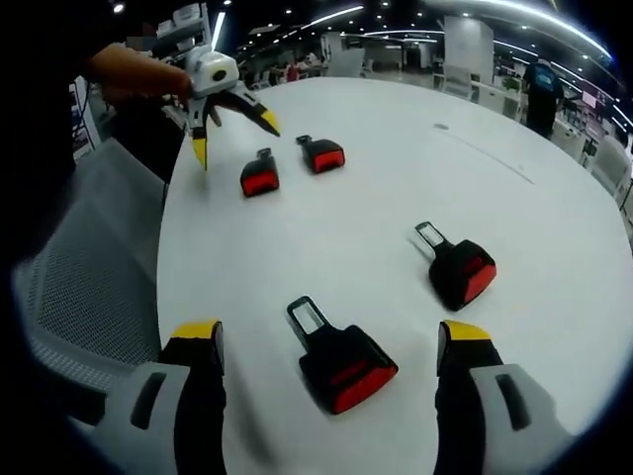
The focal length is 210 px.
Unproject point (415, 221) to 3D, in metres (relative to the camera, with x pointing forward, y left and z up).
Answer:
(0.219, -0.105, 0.015)

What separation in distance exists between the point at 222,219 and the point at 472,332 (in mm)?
287

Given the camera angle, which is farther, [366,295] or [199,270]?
[199,270]

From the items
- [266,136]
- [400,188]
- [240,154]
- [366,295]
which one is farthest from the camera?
[266,136]

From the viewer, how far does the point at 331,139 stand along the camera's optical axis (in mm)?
401

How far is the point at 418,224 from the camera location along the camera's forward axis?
0.707 feet

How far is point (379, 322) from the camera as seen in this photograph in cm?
14.9

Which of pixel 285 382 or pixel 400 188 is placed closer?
pixel 285 382

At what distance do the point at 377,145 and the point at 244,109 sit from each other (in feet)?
0.807

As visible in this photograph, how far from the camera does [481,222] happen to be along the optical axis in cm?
20.7

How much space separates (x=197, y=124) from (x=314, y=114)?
1.276ft

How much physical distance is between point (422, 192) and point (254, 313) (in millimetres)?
245

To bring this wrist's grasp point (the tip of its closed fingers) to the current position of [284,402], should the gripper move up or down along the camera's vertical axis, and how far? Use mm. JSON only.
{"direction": "down", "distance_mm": 57}

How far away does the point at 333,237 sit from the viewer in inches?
8.48

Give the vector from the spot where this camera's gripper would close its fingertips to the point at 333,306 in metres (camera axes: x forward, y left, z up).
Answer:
(0.038, -0.005, 0.003)

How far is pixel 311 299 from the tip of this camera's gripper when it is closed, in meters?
0.045

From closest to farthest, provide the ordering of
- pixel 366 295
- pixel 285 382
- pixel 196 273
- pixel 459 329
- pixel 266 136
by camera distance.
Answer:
pixel 459 329, pixel 285 382, pixel 366 295, pixel 196 273, pixel 266 136

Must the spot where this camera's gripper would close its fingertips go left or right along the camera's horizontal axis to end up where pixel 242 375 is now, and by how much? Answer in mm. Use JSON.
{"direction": "left", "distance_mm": 65}

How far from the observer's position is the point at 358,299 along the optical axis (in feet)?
0.541

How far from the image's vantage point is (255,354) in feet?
0.453

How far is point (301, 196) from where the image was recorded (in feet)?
0.887

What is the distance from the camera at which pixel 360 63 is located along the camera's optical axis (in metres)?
1.145

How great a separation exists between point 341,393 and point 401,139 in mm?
434

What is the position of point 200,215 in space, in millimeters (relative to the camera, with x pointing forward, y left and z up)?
(274, 182, 28)

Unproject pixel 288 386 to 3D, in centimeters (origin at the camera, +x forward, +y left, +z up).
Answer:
(12.0, 2.5, -10.9)

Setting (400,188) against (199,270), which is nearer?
(199,270)

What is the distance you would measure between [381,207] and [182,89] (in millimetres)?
382
